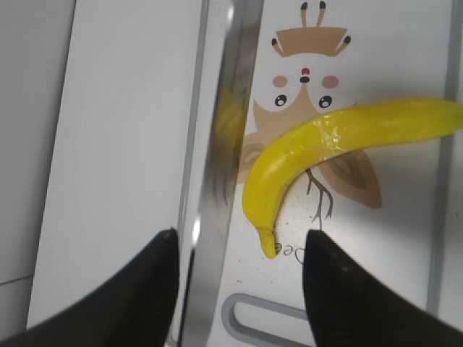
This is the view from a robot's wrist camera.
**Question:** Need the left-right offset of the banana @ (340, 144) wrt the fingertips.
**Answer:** About 77mm to the right, I think.

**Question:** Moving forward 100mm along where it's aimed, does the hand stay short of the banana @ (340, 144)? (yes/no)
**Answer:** yes

